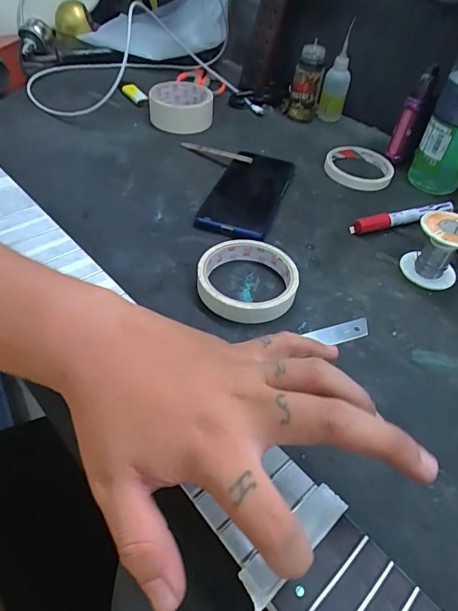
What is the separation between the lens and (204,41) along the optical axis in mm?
675

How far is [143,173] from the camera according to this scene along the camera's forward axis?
0.51m

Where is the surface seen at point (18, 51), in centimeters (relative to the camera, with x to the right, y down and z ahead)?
(-32.3, -39.0, 63.3)

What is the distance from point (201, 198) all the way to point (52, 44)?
533 millimetres

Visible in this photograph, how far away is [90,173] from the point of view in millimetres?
509

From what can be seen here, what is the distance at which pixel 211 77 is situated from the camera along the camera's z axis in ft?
2.42

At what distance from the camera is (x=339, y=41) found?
1.921ft

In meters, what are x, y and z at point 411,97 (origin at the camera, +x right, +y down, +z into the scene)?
(0.229, -0.261, 0.516)

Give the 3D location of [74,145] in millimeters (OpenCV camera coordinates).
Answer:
(-208, -215, 554)

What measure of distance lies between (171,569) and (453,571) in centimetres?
17.0

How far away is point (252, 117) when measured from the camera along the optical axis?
2.143 ft

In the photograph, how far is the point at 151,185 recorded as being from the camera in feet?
1.61

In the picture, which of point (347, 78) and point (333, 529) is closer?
point (333, 529)

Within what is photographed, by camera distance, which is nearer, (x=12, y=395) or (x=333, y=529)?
(x=333, y=529)

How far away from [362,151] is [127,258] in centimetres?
37.6

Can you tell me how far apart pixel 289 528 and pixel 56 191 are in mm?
465

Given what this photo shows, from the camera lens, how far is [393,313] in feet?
1.24

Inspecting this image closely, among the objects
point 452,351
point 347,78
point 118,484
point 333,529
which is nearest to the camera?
point 118,484

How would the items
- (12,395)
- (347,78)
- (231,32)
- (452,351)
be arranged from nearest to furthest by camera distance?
(452,351), (347,78), (231,32), (12,395)

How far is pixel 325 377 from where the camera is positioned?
217 millimetres

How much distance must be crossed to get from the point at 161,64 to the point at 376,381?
0.68m

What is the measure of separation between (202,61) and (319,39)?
23.3 cm

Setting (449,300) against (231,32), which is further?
(231,32)
